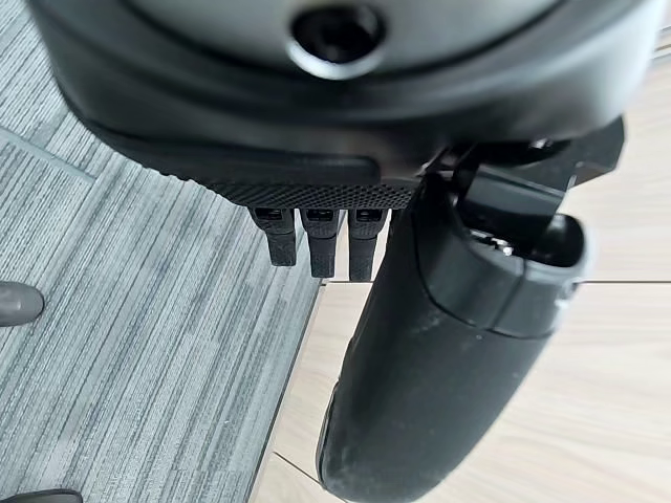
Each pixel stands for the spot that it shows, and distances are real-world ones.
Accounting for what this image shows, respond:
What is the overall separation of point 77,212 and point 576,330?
78.9 centimetres

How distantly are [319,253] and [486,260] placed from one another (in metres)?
0.119

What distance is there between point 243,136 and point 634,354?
519 mm

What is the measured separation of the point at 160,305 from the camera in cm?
61.8

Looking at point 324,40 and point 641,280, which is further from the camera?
point 641,280

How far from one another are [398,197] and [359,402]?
56 millimetres

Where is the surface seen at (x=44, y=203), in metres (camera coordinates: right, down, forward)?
(-0.480, -0.093, 0.498)

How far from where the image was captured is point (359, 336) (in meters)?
0.075

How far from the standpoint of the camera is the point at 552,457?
15.84 inches

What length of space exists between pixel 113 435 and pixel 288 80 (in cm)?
74.3

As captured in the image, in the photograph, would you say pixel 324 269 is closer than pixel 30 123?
Yes

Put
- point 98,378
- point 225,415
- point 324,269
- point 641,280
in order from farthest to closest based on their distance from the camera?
point 225,415 → point 98,378 → point 641,280 → point 324,269

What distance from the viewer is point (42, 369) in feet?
1.631

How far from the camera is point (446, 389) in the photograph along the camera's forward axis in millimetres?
61

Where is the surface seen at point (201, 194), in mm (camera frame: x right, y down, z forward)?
(-311, -144, 669)

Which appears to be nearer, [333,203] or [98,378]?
[333,203]

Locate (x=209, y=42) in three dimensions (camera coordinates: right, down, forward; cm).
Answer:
(-1.9, -3.0, 4.3)

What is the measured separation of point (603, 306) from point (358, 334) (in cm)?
49.4

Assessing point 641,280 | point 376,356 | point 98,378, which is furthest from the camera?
point 98,378

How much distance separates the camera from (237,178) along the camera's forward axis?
65 millimetres

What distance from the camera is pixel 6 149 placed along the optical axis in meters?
0.465

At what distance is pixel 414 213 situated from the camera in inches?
2.49

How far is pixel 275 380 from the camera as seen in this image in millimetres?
807
